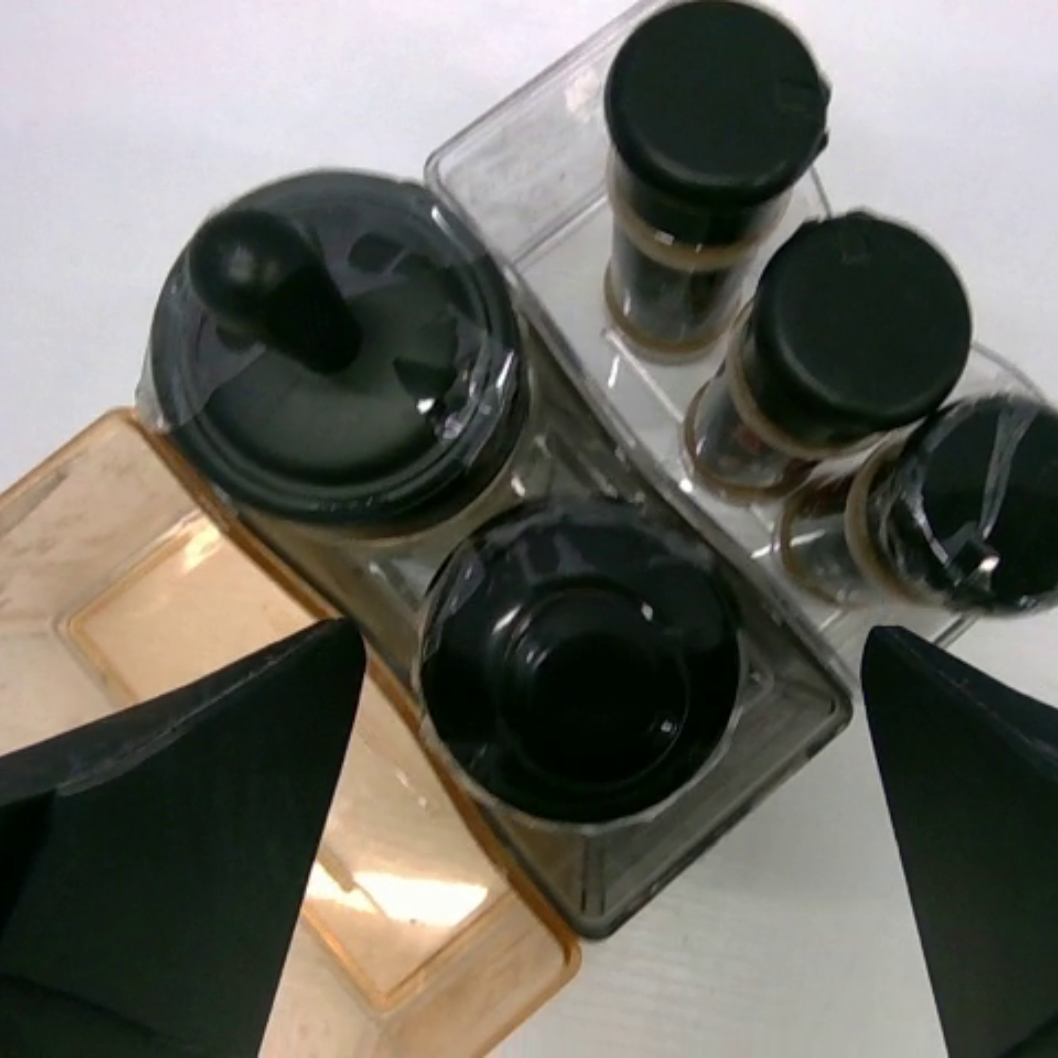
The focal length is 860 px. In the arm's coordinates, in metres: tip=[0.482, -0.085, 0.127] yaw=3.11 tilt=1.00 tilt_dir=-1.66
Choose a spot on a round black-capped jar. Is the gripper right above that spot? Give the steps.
Round black-capped jar: at (580, 644)
Going straight down, the gripper lands at: (611, 641)
Offset right in the picture ≈ -0.006 m
Offset up in the picture ≈ 0.000 m
Picture right, in the arm's axes = (cos(yaw), sin(yaw)) = (cos(3.11), sin(3.11)) = (-1.000, 0.032)
Picture up, in the arm's axes = (-sin(yaw), cos(yaw)) = (-0.032, -1.000)
Move = offset right · picture right + offset up · picture up = -0.006 · (-1.000, 0.032) + 0.000 · (-0.032, -1.000) = (0.006, 0.000) m
New position = tip + move = (0.482, -0.085) + (0.006, 0.000) = (0.488, -0.085) m
Length of the move = √(0.006² + 0.000²) = 0.006 m
Lined up (within 0.02 m)? 0.006 < 0.02, so yes
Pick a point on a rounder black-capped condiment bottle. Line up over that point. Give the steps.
Rounder black-capped condiment bottle: at (984, 516)
Going straight down, the gripper lands at: (611, 641)
Offset right in the picture ≈ 0.064 m
Offset up in the picture ≈ 0.022 m
Picture right, in the arm's axes = (cos(yaw), sin(yaw)) = (cos(3.11), sin(3.11)) = (-1.000, 0.032)
Picture up, in the arm's axes = (-sin(yaw), cos(yaw)) = (-0.032, -1.000)
Move = offset right · picture right + offset up · picture up = 0.064 · (-1.000, 0.032) + 0.022 · (-0.032, -1.000) = (-0.065, -0.020) m
New position = tip + move = (0.482, -0.085) + (-0.065, -0.020) = (0.417, -0.105) m
Length of the move = √((-0.065)² + (-0.020)²) = 0.068 m
Already lined up (within 0.02 m)? 0.068 ≥ 0.02, so no
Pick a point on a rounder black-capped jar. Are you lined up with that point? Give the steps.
Rounder black-capped jar: at (713, 89)
Going straight down, the gripper lands at: (611, 641)
Offset right in the picture ≈ 0.017 m
Offset up in the picture ≈ 0.098 m
Picture right, in the arm's axes = (cos(yaw), sin(yaw)) = (cos(3.11), sin(3.11)) = (-1.000, 0.032)
Picture up, in the arm's axes = (-sin(yaw), cos(yaw)) = (-0.032, -1.000)
Move = offset right · picture right + offset up · picture up = 0.017 · (-1.000, 0.032) + 0.098 · (-0.032, -1.000) = (-0.020, -0.097) m
New position = tip + move = (0.482, -0.085) + (-0.020, -0.097) = (0.462, -0.182) m
Length of the move = √((-0.020)² + (-0.097)²) = 0.099 m
Lined up (within 0.02 m)? 0.099 ≥ 0.02, so no
